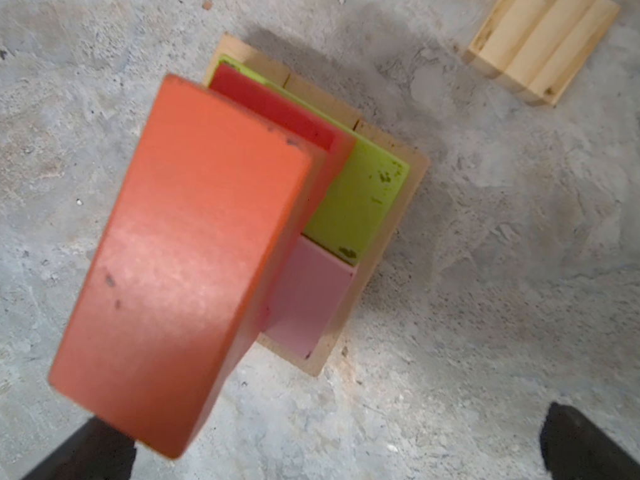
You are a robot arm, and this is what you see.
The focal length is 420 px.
Suppose the small tan block near [542, 37] gets flicked horizontally so it crosses the whole picture before leaving. Does it go right or left? Return JSON. Answer: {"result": "left"}
When rendering a z-buffer whose values increase with distance from the camera, which has the smaller value, the orange brick near [185, 254] or the lime-green brick near [357, 200]? Return JSON. Answer: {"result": "the orange brick"}
In standard image coordinates, where y grows downward, which of the small tan block near [542, 37] or the orange brick near [185, 254] has the larger y value? Return JSON. Answer: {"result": "the orange brick"}
Which way, right or left in the image, would the orange brick near [185, 254] be shoved if the small tan block near [542, 37] were pushed straight into it? Return JSON. Answer: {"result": "left"}
Imagine walking toward the camera from a point far beyond both objects along its line of sight. Which would you reach second, the small tan block near [542, 37] or the orange brick near [185, 254]? Return JSON. Answer: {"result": "the orange brick"}
If this image were projected onto a thin screen and watched from behind the screen, would the orange brick near [185, 254] appear to the left or right of the pink brick near [308, 299]? Return JSON. Answer: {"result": "right"}
